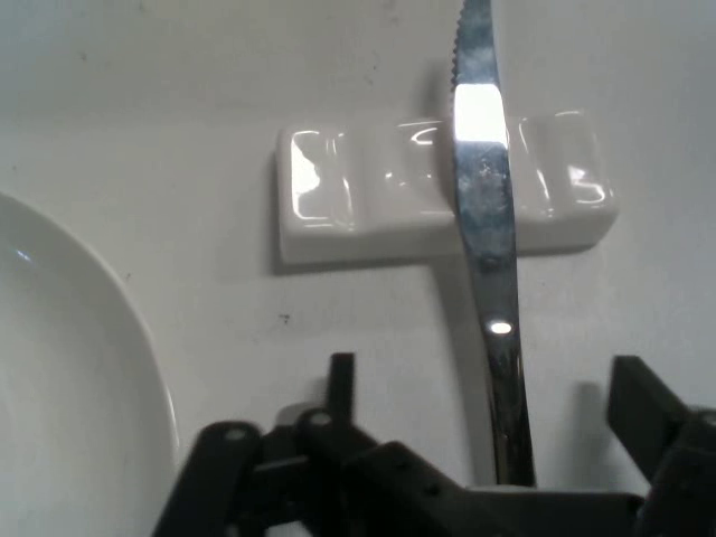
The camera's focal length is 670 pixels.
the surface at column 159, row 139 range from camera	23.4 centimetres
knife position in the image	column 493, row 256
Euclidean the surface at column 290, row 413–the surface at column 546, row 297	9.0 centimetres
